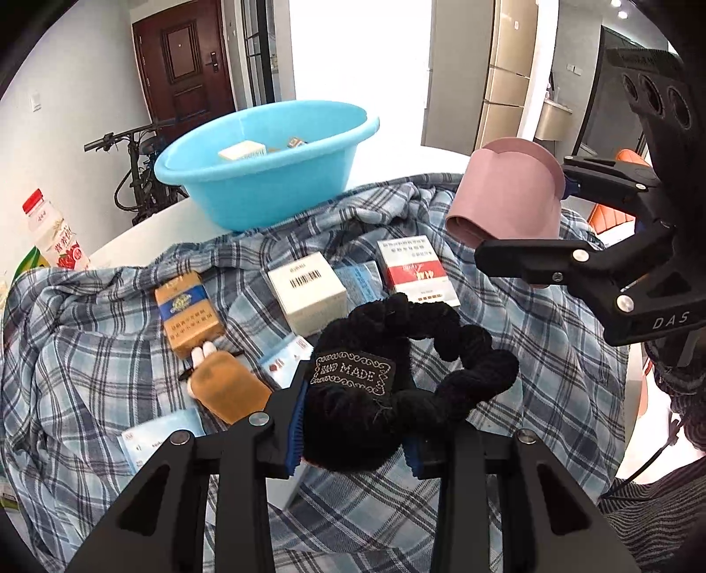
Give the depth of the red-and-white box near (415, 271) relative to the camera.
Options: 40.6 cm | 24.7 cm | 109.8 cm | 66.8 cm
24.7 cm
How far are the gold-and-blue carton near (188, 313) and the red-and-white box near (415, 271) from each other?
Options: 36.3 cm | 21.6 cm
21.6 cm
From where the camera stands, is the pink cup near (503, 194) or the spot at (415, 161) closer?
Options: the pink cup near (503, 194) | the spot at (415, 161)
the pink cup near (503, 194)
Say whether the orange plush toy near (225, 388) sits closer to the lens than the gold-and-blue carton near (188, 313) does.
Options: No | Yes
Yes
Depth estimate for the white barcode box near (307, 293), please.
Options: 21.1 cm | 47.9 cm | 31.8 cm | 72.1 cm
21.1 cm
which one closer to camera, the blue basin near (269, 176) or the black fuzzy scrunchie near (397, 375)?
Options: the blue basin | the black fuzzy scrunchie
the black fuzzy scrunchie
